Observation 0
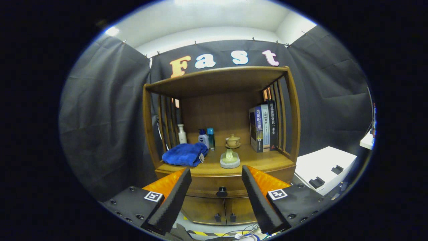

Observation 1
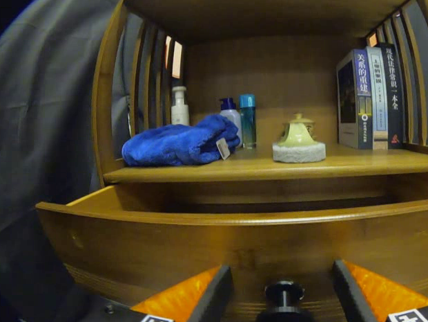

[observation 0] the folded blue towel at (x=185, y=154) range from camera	42.3 cm
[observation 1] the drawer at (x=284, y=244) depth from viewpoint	13.1 cm
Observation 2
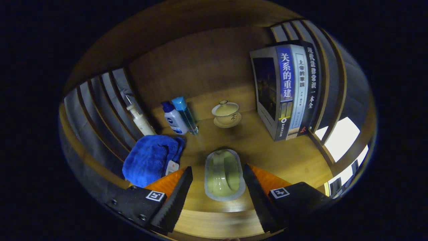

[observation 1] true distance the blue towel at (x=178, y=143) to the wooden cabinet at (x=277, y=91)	39.6 cm
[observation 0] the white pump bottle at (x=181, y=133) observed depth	62.7 cm
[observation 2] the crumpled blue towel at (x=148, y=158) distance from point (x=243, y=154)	22.2 cm
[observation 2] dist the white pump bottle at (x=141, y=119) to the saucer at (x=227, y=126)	29.9 cm
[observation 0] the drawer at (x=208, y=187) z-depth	34.1 cm
